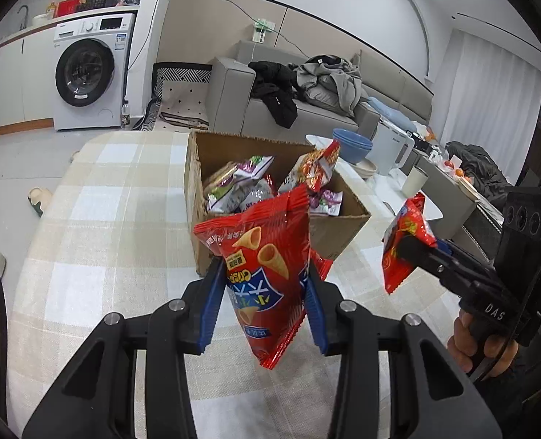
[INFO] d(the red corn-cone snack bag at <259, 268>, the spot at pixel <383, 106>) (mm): 3252
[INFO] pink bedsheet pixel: Not in this picture.
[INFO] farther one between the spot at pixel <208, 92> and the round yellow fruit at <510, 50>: Not in this picture.
